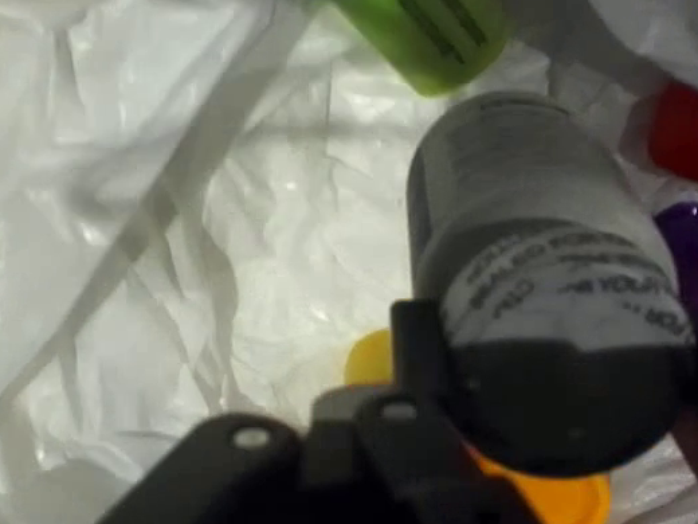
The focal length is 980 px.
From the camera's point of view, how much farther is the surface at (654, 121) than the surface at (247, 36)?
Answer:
roughly 8.6 cm
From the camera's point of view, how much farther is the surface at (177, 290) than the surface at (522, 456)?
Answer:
roughly 17.8 cm
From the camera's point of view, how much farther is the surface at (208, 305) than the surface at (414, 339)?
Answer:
roughly 19.8 cm
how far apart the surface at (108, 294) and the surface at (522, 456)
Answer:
roughly 19.9 cm
